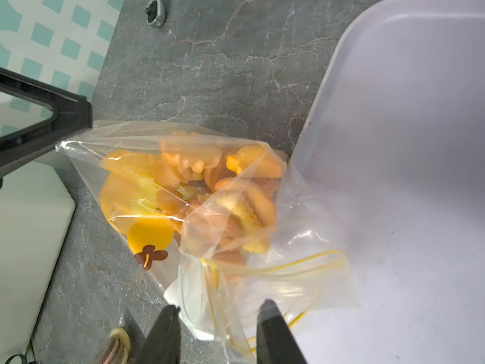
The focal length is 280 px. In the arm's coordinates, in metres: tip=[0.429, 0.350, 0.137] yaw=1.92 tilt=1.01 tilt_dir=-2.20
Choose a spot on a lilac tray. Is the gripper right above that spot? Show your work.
Lilac tray: pixel (462, 149)
Spot straight below the gripper: (337, 299)
Gap right in the image ≈ 0.075 m
Gap up in the image ≈ 0.075 m
Image right, in the arm's axes = (cos(yaw), sin(yaw)) = (cos(1.92), sin(1.92)) = (-0.342, 0.940)
Image up, in the arm's axes = (-sin(yaw), cos(yaw)) = (-0.940, -0.342)
Move = gap right × image right + gap up × image up = 0.075 × (-0.342, 0.940) + 0.075 × (-0.940, -0.342) = (-0.096, 0.045) m
New position = tip + move = (0.429, 0.350) + (-0.096, 0.045) = (0.333, 0.395) m
Length of the move = √((-0.096)² + 0.045²) = 0.106 m
Lined up (within 0.02 m)? 0.106 ≥ 0.02, so no
